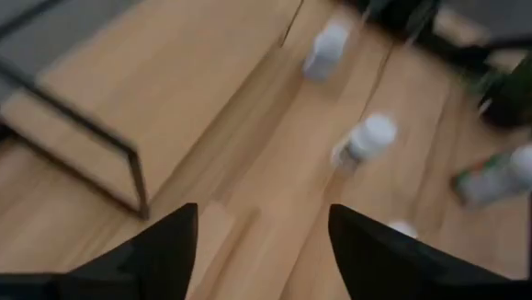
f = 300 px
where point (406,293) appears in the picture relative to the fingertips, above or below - Below.
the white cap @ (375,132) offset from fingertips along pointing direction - 27.6 cm.
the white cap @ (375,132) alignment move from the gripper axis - Right: 15.9 cm / down: 3.0 cm.
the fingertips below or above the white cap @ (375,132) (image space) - Below.
